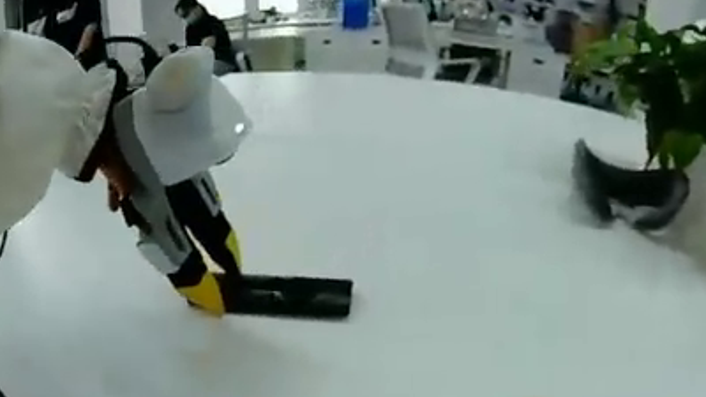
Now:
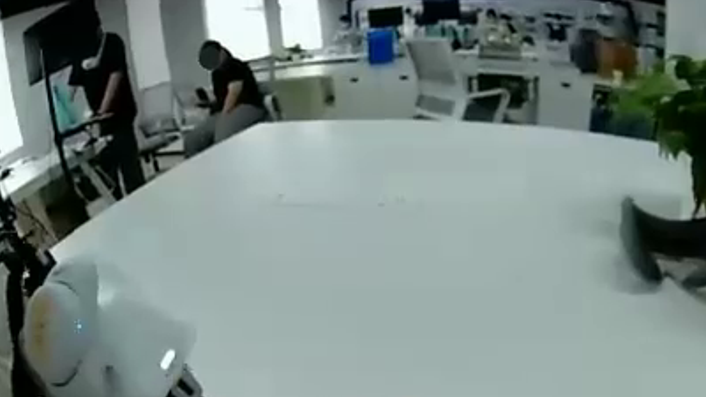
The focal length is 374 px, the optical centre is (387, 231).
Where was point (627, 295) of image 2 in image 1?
[580, 229]
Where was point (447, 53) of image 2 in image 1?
[422, 22]
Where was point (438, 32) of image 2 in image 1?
[415, 2]
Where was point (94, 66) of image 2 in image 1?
[68, 18]
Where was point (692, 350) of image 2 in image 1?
[642, 281]
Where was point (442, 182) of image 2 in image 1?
[404, 125]
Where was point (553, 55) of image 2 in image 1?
[528, 33]
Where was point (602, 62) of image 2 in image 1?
[576, 43]
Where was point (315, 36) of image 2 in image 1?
out of view
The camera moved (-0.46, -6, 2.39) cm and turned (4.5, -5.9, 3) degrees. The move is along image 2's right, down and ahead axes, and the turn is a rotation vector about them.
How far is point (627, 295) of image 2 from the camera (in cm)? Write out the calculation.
Same point in image 1: (580, 229)
Lens distortion: too large to triangulate
Estimated depth ≈ 36.7 cm
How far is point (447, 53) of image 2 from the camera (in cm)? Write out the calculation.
Same point in image 1: (422, 22)
Lens distortion: too large to triangulate
Estimated depth ≈ 183.7 cm
